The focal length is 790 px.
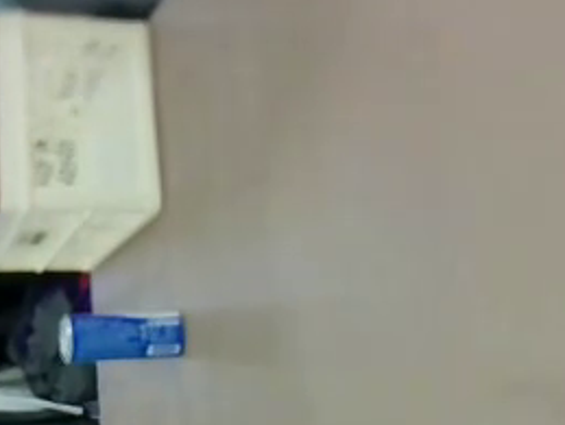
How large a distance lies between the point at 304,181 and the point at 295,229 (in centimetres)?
4.1

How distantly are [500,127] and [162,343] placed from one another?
0.555 m

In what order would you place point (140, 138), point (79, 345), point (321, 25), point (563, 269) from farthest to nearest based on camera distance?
point (140, 138)
point (79, 345)
point (321, 25)
point (563, 269)

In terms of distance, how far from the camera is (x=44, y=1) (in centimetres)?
241.0

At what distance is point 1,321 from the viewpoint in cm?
205.7

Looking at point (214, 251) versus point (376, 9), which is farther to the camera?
point (214, 251)

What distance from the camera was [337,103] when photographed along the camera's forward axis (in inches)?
23.48

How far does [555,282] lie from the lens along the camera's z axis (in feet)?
1.304

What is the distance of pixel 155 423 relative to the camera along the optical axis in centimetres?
96.9

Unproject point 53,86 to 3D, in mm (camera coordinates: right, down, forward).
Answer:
(-275, -159, 937)

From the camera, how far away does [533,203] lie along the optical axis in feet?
1.359

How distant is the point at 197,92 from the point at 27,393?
53.57 inches

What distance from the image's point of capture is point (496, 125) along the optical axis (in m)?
0.440

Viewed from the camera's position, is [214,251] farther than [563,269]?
Yes

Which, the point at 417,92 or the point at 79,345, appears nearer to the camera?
the point at 417,92

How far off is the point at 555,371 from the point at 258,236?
0.368 metres

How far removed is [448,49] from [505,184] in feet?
0.319

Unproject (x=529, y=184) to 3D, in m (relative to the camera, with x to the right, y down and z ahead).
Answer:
(0.134, -0.017, 0.417)

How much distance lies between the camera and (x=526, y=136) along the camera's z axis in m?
0.419

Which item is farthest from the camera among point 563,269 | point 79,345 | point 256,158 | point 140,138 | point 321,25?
point 140,138

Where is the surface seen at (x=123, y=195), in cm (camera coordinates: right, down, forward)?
(-19.0, -2.2, 94.0)

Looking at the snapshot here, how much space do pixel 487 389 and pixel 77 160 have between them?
2.061 feet

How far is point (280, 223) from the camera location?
678 mm
